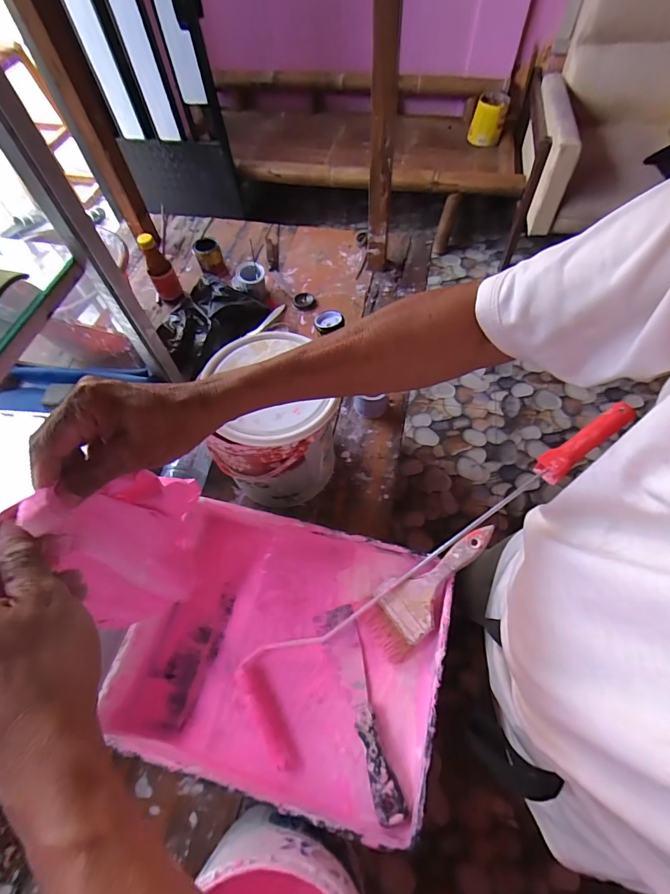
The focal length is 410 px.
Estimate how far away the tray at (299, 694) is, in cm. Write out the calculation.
Opposite edges: (107, 673), (425, 795)
Actual size ≈ 41.5 cm
Size in pixels = √((425 - 107)² + (795 - 673)²) = 341 px
Depth = focal length × actual size / size in pixels = 410 × 41.5 / 341 = 49.9 cm
